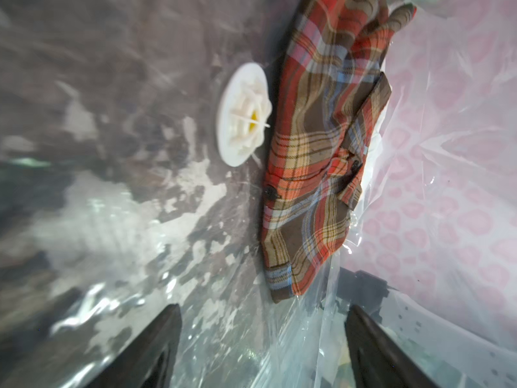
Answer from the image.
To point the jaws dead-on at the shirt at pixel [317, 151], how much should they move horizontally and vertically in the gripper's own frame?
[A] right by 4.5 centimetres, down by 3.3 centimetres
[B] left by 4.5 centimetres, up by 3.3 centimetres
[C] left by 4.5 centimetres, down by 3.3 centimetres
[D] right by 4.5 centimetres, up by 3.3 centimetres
[D] right by 4.5 centimetres, up by 3.3 centimetres
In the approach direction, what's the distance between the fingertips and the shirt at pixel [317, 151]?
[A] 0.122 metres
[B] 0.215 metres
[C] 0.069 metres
[A] 0.122 metres
